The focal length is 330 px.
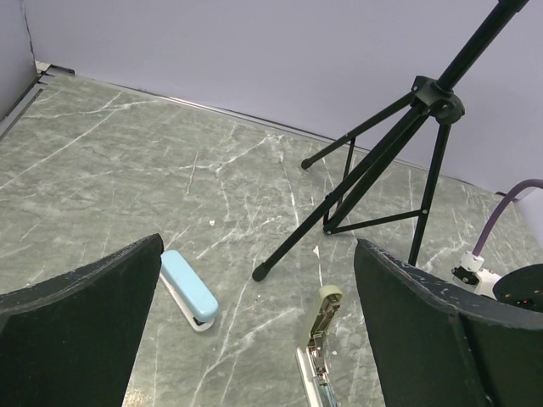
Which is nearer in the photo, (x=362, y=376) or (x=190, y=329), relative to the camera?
(x=190, y=329)

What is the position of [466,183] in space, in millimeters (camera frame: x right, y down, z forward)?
(505, -57, 850)

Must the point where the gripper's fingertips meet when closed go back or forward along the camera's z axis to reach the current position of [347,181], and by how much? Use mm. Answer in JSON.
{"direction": "forward", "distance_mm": 259}

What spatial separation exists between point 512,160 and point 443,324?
93.5 centimetres

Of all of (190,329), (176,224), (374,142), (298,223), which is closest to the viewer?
(190,329)

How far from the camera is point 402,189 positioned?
74.1 cm

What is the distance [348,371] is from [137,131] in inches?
20.22

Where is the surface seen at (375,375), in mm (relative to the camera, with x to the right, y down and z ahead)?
(143, 232, 449)

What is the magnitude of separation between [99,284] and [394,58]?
2.203 feet

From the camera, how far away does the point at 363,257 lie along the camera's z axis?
0.439 feet

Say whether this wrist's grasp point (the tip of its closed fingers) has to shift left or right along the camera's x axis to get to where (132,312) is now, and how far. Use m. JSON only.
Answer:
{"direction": "left", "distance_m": 0.044}

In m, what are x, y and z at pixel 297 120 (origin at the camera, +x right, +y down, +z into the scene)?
(0.060, -0.188, 0.737)

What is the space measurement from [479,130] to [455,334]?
32.76 inches

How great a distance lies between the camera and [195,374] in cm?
38.0

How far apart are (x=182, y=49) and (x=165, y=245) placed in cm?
37.8

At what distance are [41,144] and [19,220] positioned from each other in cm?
14.2

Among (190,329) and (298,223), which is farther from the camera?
(298,223)

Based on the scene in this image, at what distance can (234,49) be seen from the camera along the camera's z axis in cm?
61.7

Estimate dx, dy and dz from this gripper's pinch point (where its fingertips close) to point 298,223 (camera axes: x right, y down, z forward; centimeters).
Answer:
(5.4, 1.3, 42.6)

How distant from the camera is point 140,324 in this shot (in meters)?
0.13

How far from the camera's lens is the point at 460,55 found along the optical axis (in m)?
0.34

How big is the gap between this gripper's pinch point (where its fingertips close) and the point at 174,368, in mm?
301

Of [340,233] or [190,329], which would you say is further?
[340,233]

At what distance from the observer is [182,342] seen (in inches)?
15.59

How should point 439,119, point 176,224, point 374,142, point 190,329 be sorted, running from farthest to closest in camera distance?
1. point 374,142
2. point 176,224
3. point 190,329
4. point 439,119

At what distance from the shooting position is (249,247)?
0.51 meters

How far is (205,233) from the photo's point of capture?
0.50 meters
